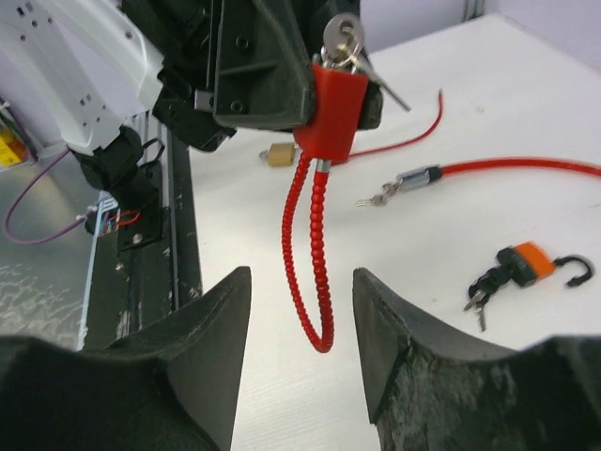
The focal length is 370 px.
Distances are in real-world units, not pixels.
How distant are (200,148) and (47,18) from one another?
8.92 inches

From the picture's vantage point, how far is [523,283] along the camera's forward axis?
39.2 centimetres

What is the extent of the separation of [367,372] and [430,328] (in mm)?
40

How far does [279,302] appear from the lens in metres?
0.46

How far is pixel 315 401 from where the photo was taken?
0.37 meters

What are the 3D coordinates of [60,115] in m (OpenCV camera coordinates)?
(-0.295, -0.139, 0.441)

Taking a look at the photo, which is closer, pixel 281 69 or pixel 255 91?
pixel 281 69

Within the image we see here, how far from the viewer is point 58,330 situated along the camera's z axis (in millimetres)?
490

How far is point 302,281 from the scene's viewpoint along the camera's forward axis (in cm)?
46.6

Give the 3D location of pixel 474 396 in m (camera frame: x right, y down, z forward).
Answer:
(0.024, 0.023, 0.050)

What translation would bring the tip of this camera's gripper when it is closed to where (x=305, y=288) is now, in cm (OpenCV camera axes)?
(0.3, 5.5, 30.9)

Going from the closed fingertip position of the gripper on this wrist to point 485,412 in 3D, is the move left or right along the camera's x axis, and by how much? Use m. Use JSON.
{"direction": "right", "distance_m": 0.025}

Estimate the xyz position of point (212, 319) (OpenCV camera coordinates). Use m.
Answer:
(-0.022, 0.022, 0.089)

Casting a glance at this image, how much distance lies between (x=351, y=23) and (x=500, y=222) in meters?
0.41

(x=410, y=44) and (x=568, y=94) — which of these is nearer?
(x=568, y=94)

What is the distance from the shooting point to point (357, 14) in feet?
0.55

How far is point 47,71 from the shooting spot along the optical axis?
39.8 centimetres

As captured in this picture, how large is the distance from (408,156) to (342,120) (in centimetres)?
47.0

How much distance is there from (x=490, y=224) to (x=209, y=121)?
36.3cm

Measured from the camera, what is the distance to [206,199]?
1.963 ft

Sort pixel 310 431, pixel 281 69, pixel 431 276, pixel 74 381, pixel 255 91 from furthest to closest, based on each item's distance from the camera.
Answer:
pixel 431 276
pixel 310 431
pixel 255 91
pixel 281 69
pixel 74 381

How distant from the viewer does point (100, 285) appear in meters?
0.52

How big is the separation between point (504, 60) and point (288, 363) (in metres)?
0.66

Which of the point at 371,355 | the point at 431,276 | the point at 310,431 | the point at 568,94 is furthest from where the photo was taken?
the point at 568,94

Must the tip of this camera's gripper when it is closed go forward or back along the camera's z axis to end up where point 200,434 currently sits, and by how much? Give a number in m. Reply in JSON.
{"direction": "back", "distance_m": 0.071}

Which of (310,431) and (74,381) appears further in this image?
(310,431)

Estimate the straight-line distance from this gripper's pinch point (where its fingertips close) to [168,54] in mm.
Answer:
216
